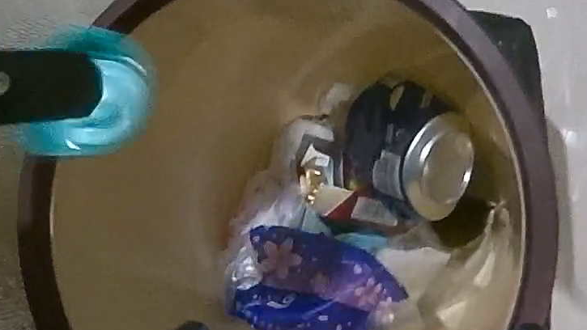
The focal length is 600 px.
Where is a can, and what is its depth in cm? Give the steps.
Location: (410, 147)
Endpoints: (385, 198), (431, 92)
Span in pixels = √((431 - 385)² + (198 - 92)²) = 116 px
Actual span ≈ 7.3 cm
Distance from the camera = focal length × actual span / span in pixels = 600 × 7.3 / 116 = 37.8 cm
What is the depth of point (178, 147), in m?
0.367
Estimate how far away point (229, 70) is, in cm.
34.9
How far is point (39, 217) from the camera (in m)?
0.268
